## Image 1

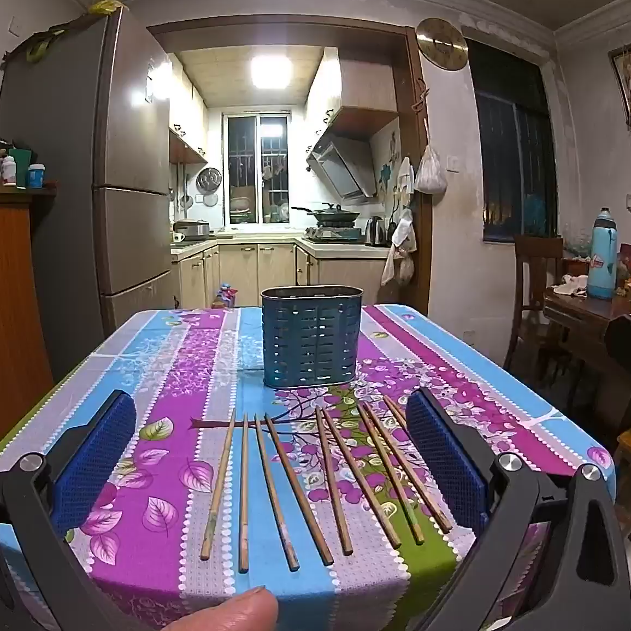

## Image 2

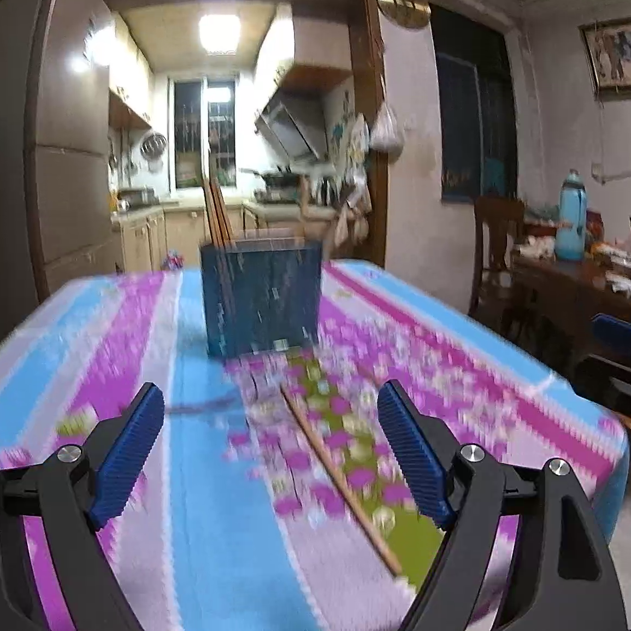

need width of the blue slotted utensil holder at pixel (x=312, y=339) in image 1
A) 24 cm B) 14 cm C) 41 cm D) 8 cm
B) 14 cm
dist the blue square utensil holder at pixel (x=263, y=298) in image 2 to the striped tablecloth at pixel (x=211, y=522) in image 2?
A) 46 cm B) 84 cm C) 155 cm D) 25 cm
D) 25 cm
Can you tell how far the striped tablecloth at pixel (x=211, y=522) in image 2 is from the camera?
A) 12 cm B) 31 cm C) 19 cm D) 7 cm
C) 19 cm
